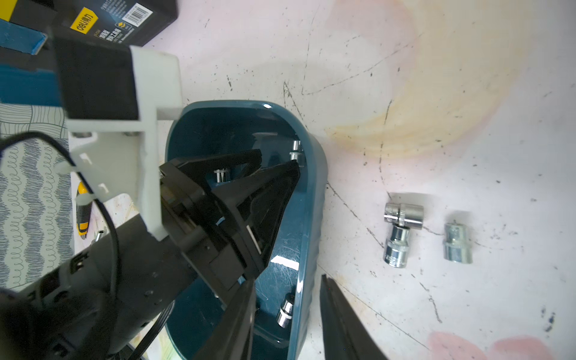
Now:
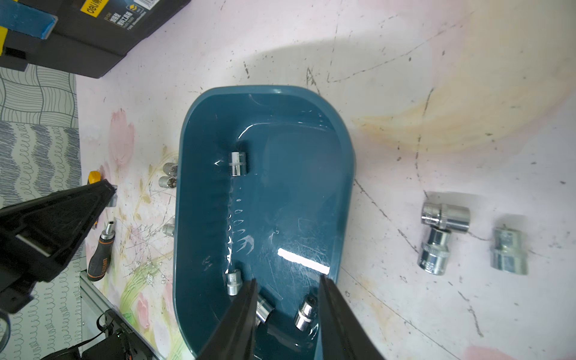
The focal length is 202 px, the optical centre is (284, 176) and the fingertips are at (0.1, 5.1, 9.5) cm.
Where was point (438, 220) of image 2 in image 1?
[397, 217]
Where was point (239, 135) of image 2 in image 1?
[223, 144]
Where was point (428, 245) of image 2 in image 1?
[391, 241]
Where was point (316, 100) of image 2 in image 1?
[285, 114]
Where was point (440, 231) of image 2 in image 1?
[400, 228]
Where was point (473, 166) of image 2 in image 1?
[427, 169]
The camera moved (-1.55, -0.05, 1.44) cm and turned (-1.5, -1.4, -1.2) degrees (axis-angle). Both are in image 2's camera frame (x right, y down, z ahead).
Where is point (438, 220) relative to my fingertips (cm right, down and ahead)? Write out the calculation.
In image 1: (397, 217)
Lens distortion: small
Without the rotation = (397, 217) rotated by (1.5, 1.4, 1.2) degrees = (402, 214)
Shift in x = 402 − 438 = -36 px
Pixels from centre = 402 − 284 = 118 px
Depth = (focal length × move right − pixels from centre × move ahead) / shift = (202 × (-1.55) − 118 × 1.44) / (-36) = (-313.1 − 169.92) / (-36) = -483.02 / (-36) = 13.4 cm
Right of the camera ≈ 10.2 cm
Down from the camera ≈ 2.7 cm
Offset = (right, down, depth) − fingertips = (10.2, 2.7, 13.4) − (0.1, 5.1, 9.5) = (10.1, -2.4, 3.9) cm
Between the fingers? no
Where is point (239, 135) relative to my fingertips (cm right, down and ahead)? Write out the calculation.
In image 1: (223, 144)
Lens distortion: small
Without the rotation = (223, 144) rotated by (1.5, 1.4, 1.2) degrees = (229, 138)
Shift in x = 229 − 239 = -10 px
Pixels from centre = 229 − 284 = -55 px
Depth = (focal length × move right − pixels from centre × move ahead) / shift = (202 × (-1.55) − (-55) × 1.44) / (-10) = (-313.1 − (-79.2)) / (-10) = -233.9 / (-10) = 23.4 cm
Right of the camera ≈ -5.2 cm
Down from the camera ≈ -4.4 cm
Offset = (right, down, depth) − fingertips = (-5.2, -4.4, 23.4) − (0.1, 5.1, 9.5) = (-5.3, -9.5, 13.9) cm
Between the fingers? no
